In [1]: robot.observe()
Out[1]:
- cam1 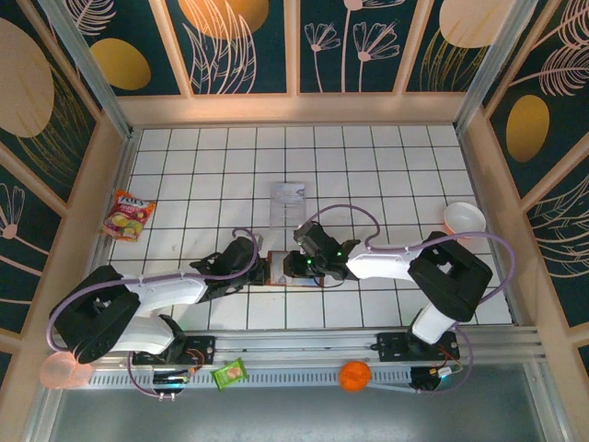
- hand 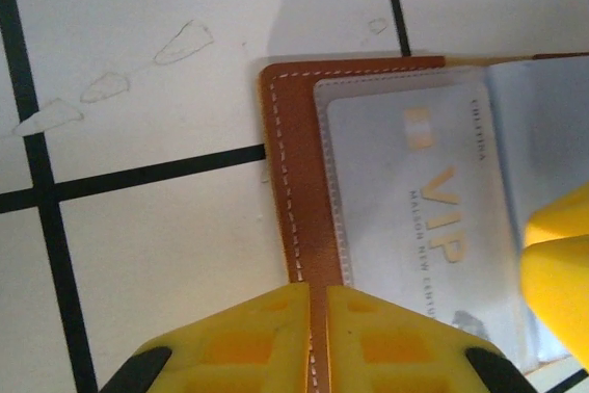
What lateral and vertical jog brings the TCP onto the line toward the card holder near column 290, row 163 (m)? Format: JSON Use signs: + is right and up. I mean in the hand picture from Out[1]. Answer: {"right_m": -0.007, "up_m": 0.024}
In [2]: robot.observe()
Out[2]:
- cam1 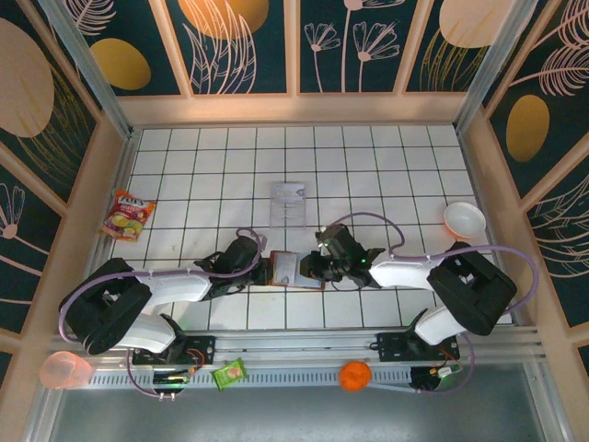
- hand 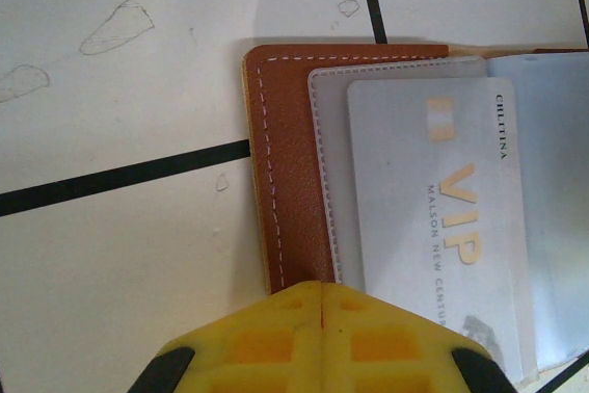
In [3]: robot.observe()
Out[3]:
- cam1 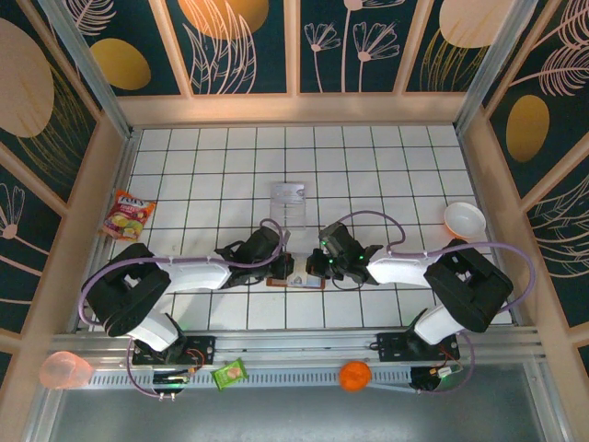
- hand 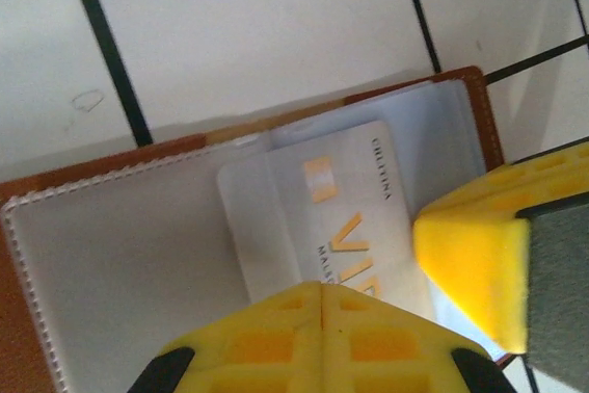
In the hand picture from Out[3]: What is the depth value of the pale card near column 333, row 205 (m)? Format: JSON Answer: {"answer_m": 0.114}
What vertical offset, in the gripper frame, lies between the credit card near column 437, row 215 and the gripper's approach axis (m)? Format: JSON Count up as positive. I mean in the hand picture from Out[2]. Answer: {"up_m": 0.012}
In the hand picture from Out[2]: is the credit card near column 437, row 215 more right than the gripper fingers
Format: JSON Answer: {"answer": true}
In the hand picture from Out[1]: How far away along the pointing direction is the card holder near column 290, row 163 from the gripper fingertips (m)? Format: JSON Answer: {"answer_m": 0.023}
